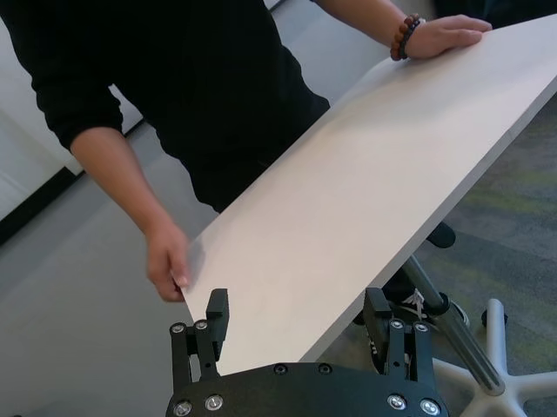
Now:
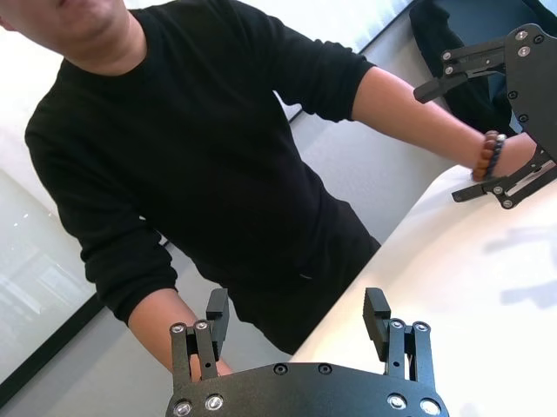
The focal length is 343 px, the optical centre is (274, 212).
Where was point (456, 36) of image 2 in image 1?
out of view
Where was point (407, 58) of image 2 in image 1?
out of view
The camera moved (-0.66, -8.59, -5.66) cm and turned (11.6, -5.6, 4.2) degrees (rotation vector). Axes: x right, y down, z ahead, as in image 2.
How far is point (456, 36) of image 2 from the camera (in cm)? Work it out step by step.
Same point in image 1: out of view, so can't triangulate
Depth by eye: about 155.3 cm
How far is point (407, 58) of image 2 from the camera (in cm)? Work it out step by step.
Same point in image 1: out of view, so can't triangulate
Depth by eye: about 165.4 cm
